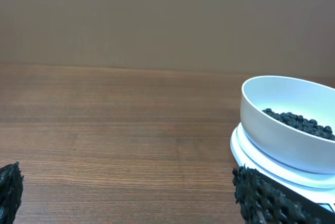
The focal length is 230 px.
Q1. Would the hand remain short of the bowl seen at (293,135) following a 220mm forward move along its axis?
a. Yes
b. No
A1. b

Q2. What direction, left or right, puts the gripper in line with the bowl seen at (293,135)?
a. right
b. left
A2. a

